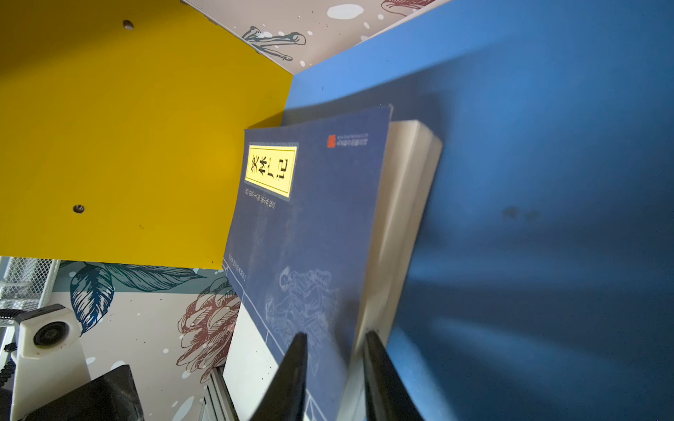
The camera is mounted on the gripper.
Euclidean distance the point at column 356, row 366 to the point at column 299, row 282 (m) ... 0.047
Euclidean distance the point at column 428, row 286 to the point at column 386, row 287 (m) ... 0.018
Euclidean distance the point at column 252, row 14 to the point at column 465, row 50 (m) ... 0.493
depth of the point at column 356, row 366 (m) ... 0.095
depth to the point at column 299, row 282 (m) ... 0.126
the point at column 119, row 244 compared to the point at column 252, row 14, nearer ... point at column 119, row 244
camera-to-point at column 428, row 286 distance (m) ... 0.101
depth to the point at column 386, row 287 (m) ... 0.100
